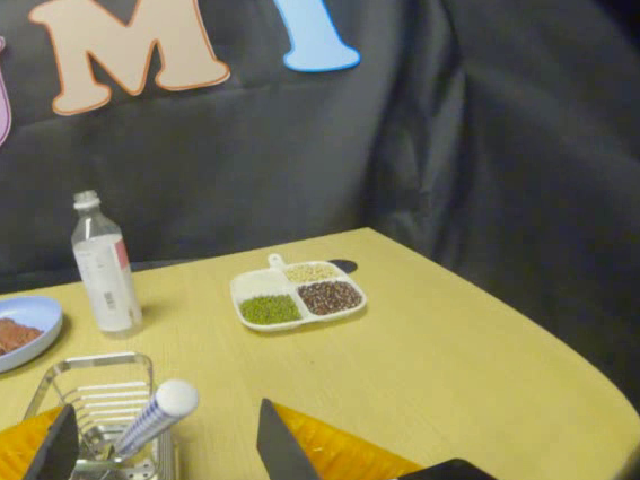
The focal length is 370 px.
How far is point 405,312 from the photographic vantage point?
455 mm

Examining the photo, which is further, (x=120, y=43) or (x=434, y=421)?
(x=120, y=43)

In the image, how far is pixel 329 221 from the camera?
76.2 centimetres

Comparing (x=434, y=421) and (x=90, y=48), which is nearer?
(x=434, y=421)

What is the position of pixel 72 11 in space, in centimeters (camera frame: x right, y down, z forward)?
(-42.8, -57.4, 50.2)

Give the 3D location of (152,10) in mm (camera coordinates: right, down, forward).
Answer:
(-270, -553, 566)

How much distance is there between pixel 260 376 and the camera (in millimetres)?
328

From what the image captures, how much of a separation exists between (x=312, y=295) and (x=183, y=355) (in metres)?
0.176

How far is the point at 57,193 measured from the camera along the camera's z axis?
23.64 inches

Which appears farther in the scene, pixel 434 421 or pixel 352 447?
pixel 434 421

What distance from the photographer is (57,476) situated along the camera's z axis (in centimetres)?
7.6

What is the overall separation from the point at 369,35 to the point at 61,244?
856 millimetres

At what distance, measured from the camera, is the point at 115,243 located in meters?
0.357

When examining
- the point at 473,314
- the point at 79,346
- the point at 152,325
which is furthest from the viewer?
the point at 473,314

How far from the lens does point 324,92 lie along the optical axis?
2.324 ft

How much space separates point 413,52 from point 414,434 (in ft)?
2.674

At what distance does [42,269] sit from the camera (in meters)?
0.627

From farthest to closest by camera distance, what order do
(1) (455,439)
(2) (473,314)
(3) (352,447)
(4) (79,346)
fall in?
(2) (473,314), (4) (79,346), (1) (455,439), (3) (352,447)

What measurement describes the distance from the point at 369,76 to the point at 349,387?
2.203ft

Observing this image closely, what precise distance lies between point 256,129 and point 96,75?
1.132ft

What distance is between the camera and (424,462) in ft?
0.744

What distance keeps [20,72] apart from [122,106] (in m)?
0.250

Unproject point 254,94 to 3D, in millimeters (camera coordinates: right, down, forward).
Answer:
(-105, -332, 681)
